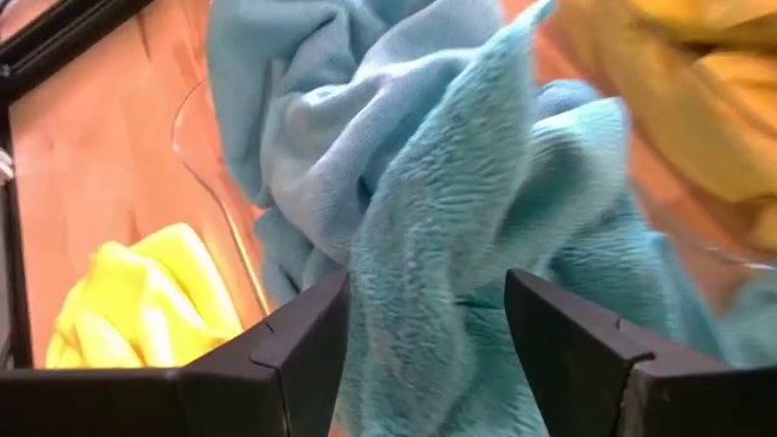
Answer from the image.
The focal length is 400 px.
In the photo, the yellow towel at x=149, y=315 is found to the left of the gripper.
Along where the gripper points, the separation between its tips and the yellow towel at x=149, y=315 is 0.134 m.
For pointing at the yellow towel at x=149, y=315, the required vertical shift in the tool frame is down.
